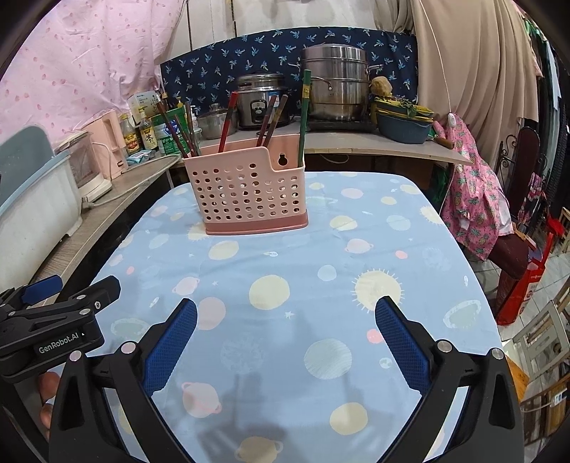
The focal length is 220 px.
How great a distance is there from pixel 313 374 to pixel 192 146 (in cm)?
37.4

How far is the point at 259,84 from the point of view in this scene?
2.484ft

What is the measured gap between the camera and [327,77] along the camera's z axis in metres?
0.645

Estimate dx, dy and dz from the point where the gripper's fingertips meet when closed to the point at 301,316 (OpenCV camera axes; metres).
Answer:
(0.016, 0.053, 0.118)

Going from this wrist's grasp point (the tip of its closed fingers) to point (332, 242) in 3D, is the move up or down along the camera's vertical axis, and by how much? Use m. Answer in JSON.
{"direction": "up", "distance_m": 0.033}

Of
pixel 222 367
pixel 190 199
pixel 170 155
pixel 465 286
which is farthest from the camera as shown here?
pixel 170 155

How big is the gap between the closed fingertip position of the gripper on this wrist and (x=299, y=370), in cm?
11.8

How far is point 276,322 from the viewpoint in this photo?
0.243 m

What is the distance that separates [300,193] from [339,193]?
0.147 meters

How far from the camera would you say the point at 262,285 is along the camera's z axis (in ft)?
0.940

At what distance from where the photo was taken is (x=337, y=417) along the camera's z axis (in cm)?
15.2

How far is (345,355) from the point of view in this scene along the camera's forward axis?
0.662 feet

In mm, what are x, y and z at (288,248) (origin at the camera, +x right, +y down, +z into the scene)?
(3, 14, 337)

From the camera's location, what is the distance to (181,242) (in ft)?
1.245

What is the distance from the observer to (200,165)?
0.304 metres

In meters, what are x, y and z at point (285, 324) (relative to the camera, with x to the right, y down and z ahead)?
(-0.001, 0.097, 0.241)

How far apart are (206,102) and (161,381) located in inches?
54.56

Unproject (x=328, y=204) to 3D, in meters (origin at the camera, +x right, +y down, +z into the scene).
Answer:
(0.083, -0.068, 0.424)

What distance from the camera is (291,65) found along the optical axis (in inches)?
34.55

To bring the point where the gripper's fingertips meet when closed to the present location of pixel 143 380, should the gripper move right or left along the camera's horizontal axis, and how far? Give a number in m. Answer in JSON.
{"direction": "left", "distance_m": 0.052}

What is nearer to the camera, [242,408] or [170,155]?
[242,408]

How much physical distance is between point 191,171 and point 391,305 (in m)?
0.327

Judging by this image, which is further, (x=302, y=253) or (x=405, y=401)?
(x=302, y=253)

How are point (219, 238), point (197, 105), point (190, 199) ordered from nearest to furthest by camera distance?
point (219, 238) < point (190, 199) < point (197, 105)

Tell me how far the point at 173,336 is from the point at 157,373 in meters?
0.021

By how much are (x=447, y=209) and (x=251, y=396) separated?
3.210 feet

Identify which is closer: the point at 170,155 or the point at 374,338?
the point at 374,338
